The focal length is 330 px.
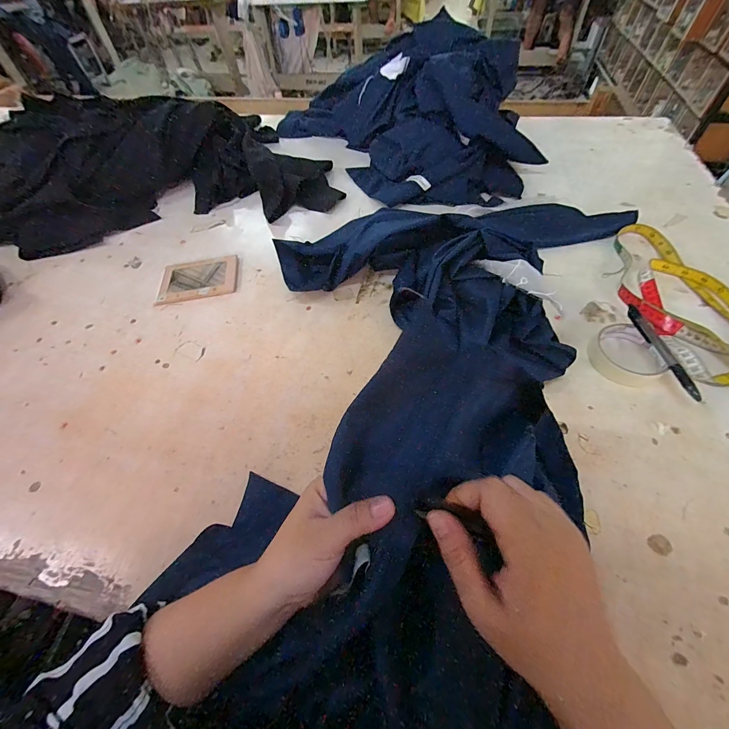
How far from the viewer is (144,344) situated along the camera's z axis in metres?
0.50

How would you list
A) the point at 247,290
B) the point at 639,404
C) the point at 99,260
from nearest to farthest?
1. the point at 639,404
2. the point at 247,290
3. the point at 99,260

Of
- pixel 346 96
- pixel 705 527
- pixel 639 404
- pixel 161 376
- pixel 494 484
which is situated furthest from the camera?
pixel 346 96

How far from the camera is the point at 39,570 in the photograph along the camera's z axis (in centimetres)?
32.9

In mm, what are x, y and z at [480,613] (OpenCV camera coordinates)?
(61, 130, 172)

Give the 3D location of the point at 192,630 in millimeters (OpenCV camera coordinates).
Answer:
(-118, 182, 225)

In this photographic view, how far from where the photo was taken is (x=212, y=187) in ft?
2.36

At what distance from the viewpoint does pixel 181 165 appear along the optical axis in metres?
0.74

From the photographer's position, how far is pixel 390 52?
71.5 centimetres

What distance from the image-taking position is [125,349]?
19.35 inches

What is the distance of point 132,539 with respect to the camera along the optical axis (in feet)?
1.11

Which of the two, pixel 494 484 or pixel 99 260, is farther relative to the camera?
pixel 99 260

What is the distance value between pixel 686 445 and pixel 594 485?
11.8cm

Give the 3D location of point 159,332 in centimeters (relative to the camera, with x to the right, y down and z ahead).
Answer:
(-31.7, -4.9, 50.7)

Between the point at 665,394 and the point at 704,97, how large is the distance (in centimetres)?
195.6

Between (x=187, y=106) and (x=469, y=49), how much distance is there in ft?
2.03

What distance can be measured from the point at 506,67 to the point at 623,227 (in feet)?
1.40

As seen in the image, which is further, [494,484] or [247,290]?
[247,290]

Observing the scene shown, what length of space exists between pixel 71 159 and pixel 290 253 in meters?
0.50

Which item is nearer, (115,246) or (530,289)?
(530,289)

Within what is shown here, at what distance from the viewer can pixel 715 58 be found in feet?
4.57

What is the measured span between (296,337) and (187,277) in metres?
0.24

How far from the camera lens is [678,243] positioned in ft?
1.84
